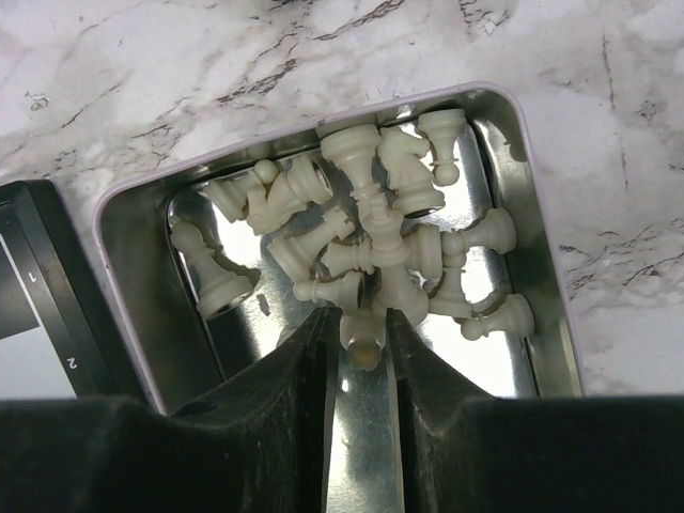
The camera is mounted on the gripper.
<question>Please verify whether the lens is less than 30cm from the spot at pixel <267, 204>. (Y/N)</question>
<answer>Y</answer>
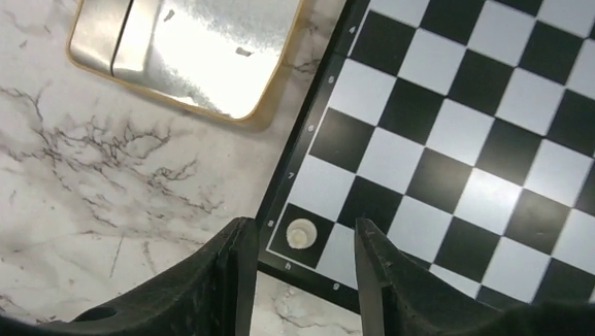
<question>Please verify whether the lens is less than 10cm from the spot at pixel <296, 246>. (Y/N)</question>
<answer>N</answer>
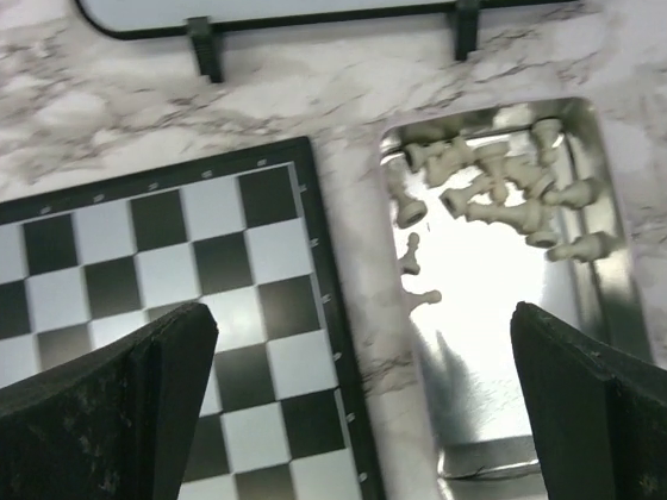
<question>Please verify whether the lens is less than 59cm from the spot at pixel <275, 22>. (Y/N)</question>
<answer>Y</answer>
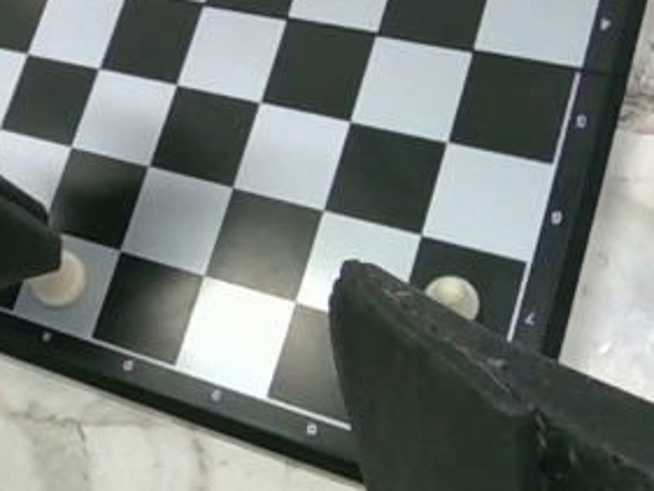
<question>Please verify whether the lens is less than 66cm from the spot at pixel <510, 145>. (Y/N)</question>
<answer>Y</answer>
